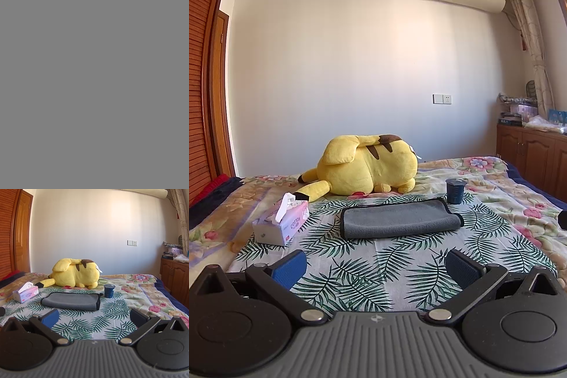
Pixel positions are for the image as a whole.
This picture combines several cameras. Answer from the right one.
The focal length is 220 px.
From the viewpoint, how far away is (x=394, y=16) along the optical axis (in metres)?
1.414

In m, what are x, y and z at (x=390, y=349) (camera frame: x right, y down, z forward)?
(0.003, 0.041, 0.044)

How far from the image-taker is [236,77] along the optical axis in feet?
4.699

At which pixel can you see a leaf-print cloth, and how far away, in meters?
[399,262], 0.386 meters

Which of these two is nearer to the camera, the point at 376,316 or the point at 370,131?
the point at 376,316

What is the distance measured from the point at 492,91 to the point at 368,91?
113.7 cm

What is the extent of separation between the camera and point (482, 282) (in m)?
0.075

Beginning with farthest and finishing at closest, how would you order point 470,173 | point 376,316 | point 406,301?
1. point 470,173
2. point 406,301
3. point 376,316

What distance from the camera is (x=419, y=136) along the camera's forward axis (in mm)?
1772

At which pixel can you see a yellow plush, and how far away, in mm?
(370,172), 783 mm

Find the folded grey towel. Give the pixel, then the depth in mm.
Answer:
(400, 218), 534 mm

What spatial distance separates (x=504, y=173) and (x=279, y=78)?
5.801 ft

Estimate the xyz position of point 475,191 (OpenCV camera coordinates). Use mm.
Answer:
(374, 7, 776)

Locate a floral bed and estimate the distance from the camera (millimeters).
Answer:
(507,201), 670 millimeters

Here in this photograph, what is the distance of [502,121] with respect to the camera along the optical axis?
5.476ft

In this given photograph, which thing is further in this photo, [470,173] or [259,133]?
[259,133]

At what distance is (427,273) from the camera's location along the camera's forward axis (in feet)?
1.146

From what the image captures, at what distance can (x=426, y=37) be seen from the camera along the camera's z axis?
149.6 centimetres

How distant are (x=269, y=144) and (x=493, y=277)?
192.8cm

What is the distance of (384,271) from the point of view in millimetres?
359

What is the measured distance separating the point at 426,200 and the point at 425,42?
1.580m
